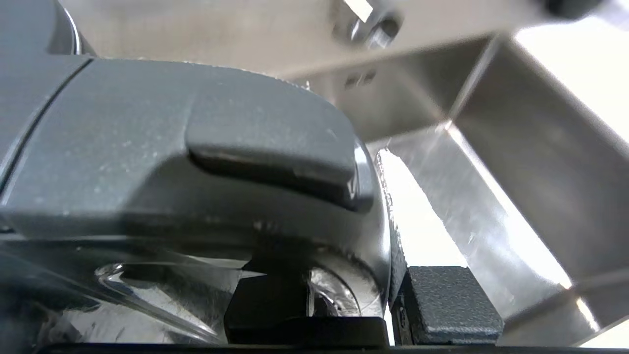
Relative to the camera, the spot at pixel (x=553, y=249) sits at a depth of 21.3 inches.
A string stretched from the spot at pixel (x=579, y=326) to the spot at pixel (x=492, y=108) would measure 14.5 inches.
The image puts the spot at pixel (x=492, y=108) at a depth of 22.2 inches.
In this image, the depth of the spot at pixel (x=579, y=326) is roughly 19.0 inches.
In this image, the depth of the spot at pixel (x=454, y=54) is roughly 19.5 inches.
